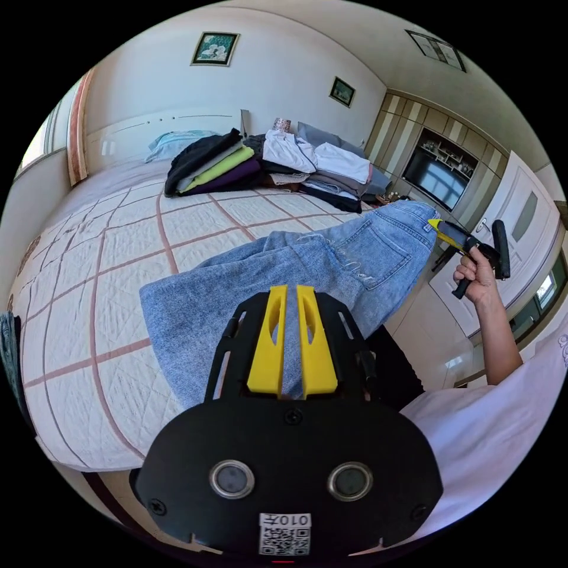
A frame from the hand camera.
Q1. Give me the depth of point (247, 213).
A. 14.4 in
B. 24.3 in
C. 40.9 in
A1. B

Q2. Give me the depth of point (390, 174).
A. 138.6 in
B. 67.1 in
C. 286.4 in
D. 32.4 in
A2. A

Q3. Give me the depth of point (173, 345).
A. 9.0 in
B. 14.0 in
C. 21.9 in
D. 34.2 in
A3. A

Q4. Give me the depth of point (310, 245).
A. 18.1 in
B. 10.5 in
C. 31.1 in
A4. A

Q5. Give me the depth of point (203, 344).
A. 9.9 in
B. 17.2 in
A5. A

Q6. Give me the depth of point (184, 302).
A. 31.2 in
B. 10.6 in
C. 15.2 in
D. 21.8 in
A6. B

